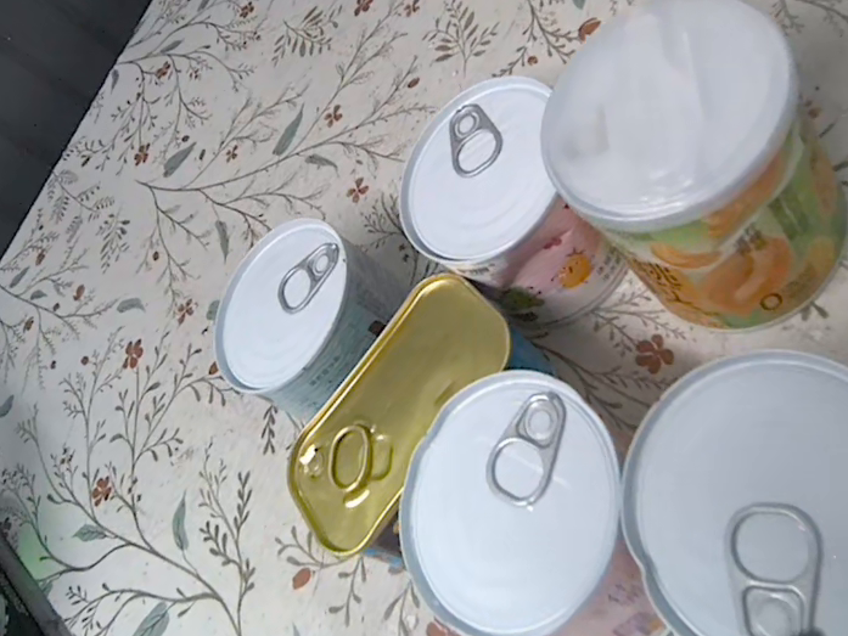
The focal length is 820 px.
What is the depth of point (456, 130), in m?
0.328
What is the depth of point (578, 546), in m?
0.226
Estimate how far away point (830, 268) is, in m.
0.272
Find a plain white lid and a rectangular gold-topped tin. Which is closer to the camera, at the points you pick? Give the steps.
Plain white lid: at (672, 108), depth: about 23.7 cm
Rectangular gold-topped tin: at (444, 342), depth: about 30.0 cm
Depths: 23.7 < 30.0
Answer: plain white lid
